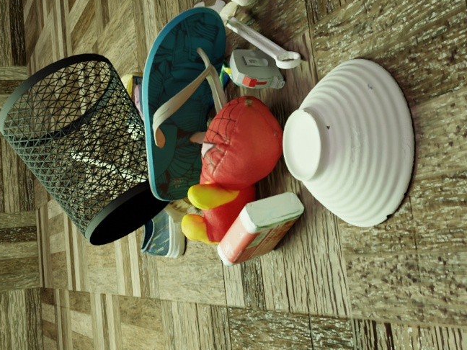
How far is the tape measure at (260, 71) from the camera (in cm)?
84.8
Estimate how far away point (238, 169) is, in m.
0.820
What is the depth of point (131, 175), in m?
1.141
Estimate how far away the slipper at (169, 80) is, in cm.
90.5
